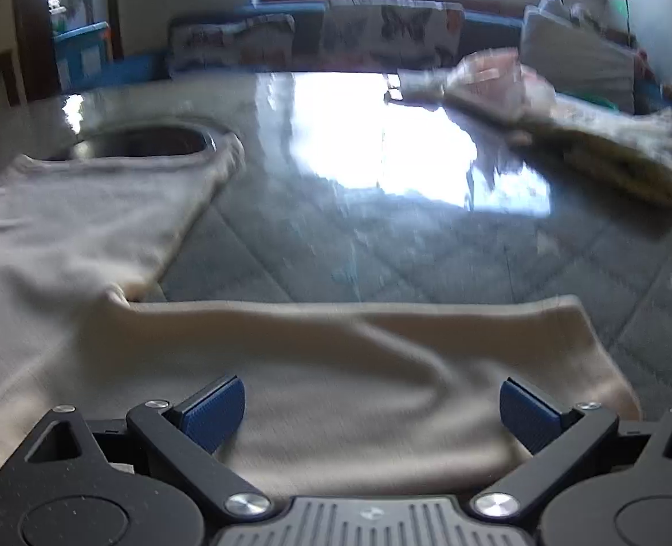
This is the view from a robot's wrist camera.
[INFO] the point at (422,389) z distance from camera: 138 mm
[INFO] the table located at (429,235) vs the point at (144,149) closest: the table located at (429,235)
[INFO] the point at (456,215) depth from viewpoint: 274 mm
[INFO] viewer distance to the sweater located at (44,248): 248 mm
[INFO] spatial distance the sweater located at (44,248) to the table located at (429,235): 262 mm
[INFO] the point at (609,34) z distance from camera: 1654 mm
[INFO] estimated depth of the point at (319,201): 287 mm
